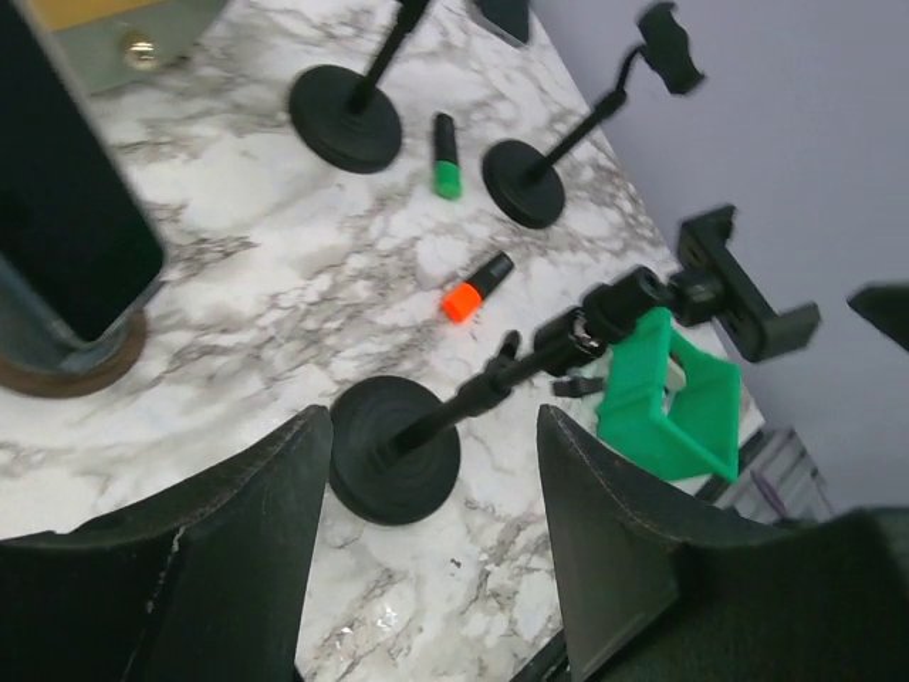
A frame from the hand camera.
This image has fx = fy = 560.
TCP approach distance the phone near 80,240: 12.5 centimetres
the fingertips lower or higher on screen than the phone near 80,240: lower
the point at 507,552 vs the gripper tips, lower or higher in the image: lower
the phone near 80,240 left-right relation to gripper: left
